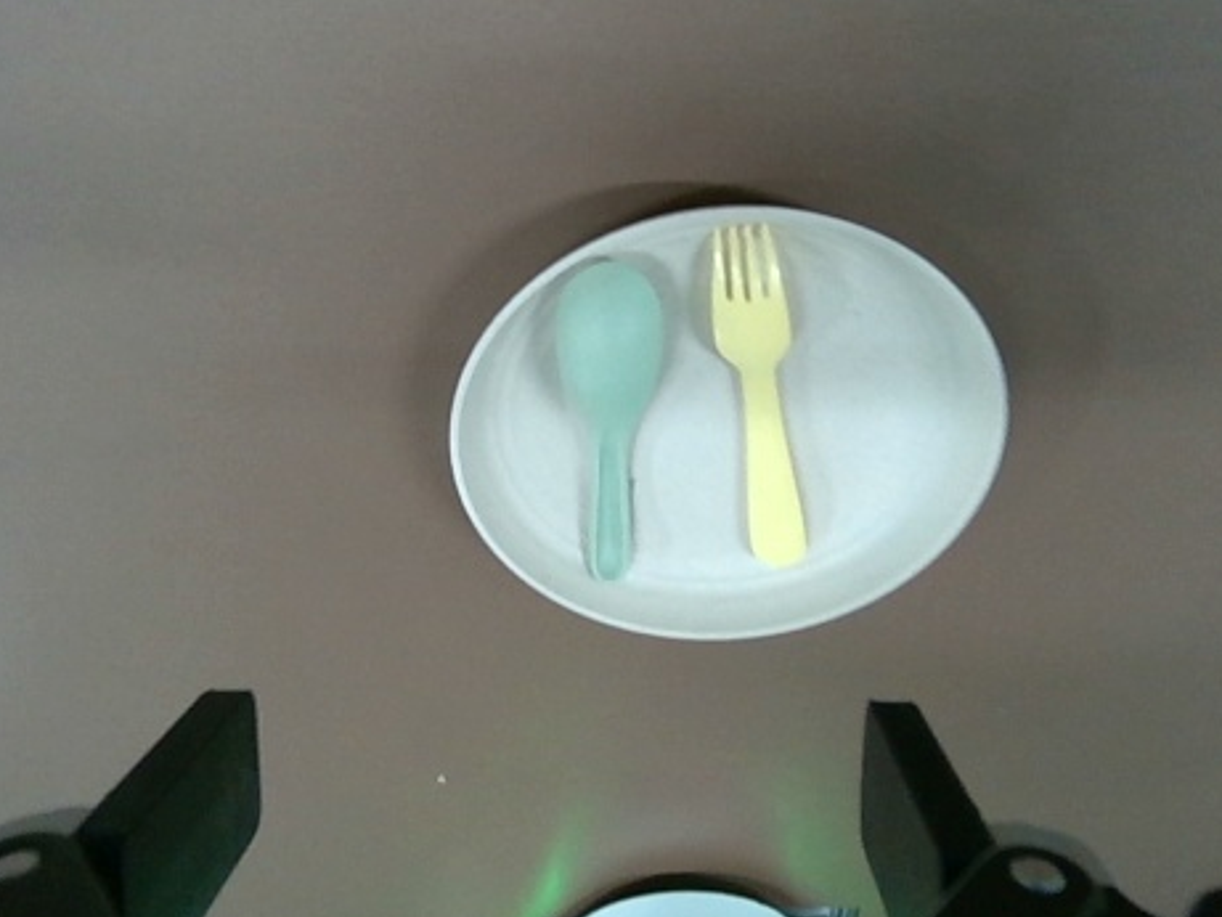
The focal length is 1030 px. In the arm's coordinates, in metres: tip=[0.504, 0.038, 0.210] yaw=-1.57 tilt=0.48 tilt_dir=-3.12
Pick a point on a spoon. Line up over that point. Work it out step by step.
Spoon: at (611, 337)
Where the gripper would land: (587, 211)
Error right in the picture ≈ 0.007 m
Error up in the picture ≈ -0.037 m
Picture right, in the arm's axes = (cos(yaw), sin(yaw)) = (cos(-1.57), sin(-1.57)) = (0.001, -1.000)
Picture up, in the arm's axes = (-sin(yaw), cos(yaw)) = (1.000, 0.001)
Move = error right × picture right + error up × picture up = 0.007 × (0.001, -1.000) + (-0.037) × (1.000, 0.001) = (-0.037, -0.007) m
Target = tip + move = (0.504, 0.038) + (-0.037, -0.007) = (0.467, 0.031) m
Length of the move = √((-0.037)² + (-0.007)²) = 0.038 m
Lined up before the move (within 0.02 m)? 0.038 ≥ 0.02, so no
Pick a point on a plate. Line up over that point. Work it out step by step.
Plate: at (894, 396)
Where the gripper would land: (587, 211)
Error right in the picture ≈ 0.113 m
Error up in the picture ≈ -0.079 m
Picture right, in the arm's axes = (cos(yaw), sin(yaw)) = (cos(-1.57), sin(-1.57)) = (0.001, -1.000)
Picture up, in the arm's axes = (-sin(yaw), cos(yaw)) = (1.000, 0.001)
Move = error right × picture right + error up × picture up = 0.113 × (0.001, -1.000) + (-0.079) × (1.000, 0.001) = (-0.079, -0.113) m
Target = tip + move = (0.504, 0.038) + (-0.079, -0.113) = (0.425, -0.075) m
Length of the move = √((-0.079)² + (-0.113)²) = 0.138 m
Lined up before the move (within 0.02 m)? 0.138 ≥ 0.02, so no
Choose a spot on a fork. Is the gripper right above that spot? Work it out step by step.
Fork: at (746, 303)
Where the gripper would land: (587, 211)
Error right in the picture ≈ 0.053 m
Error up in the picture ≈ -0.029 m
Picture right, in the arm's axes = (cos(yaw), sin(yaw)) = (cos(-1.57), sin(-1.57)) = (0.001, -1.000)
Picture up, in the arm's axes = (-sin(yaw), cos(yaw)) = (1.000, 0.001)
Move = error right × picture right + error up × picture up = 0.053 × (0.001, -1.000) + (-0.029) × (1.000, 0.001) = (-0.029, -0.053) m
Target = tip + move = (0.504, 0.038) + (-0.029, -0.053) = (0.475, -0.015) m
Length of the move = √((-0.029)² + (-0.053)²) = 0.060 m
Lined up (within 0.02 m)? 0.060 ≥ 0.02, so no
